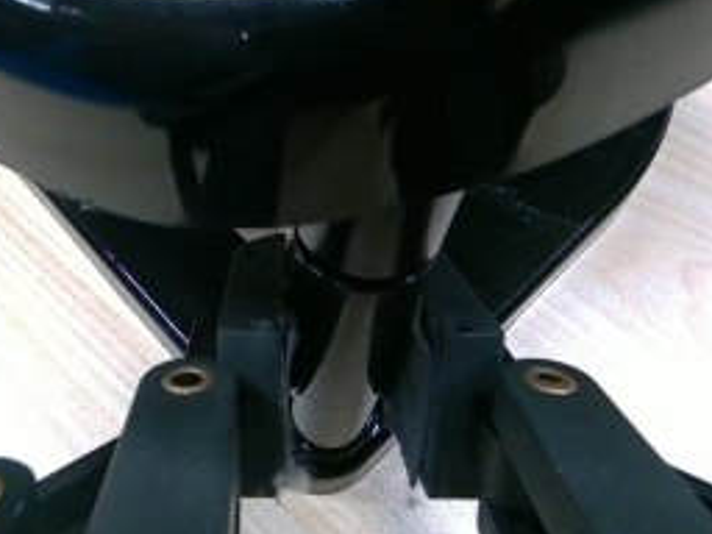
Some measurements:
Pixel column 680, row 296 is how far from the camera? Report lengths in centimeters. roughly 16.1 centimeters
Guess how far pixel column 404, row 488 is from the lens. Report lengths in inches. roughly 5.0 inches
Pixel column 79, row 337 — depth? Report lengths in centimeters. roughly 13.6 centimeters
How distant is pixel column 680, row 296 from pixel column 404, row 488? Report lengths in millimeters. roughly 87 millimeters
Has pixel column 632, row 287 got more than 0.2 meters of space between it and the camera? no
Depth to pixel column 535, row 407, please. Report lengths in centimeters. roughly 6.8 centimeters
